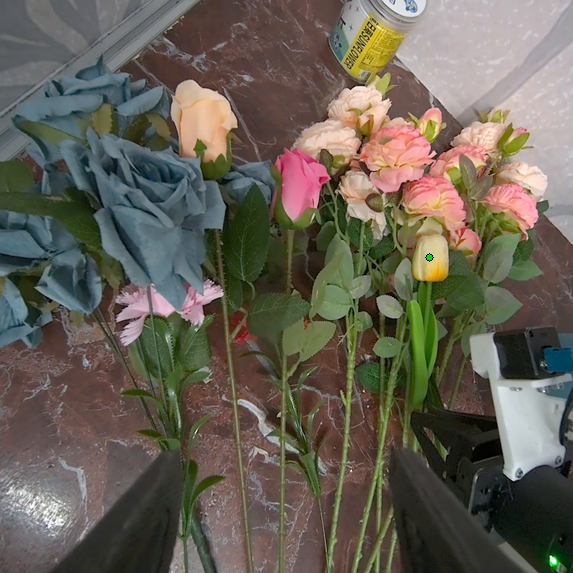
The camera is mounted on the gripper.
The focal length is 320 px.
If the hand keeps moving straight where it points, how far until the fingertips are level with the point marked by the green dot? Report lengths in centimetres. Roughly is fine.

The point marked by the green dot: 22 centimetres.

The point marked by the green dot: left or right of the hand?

My answer: right.

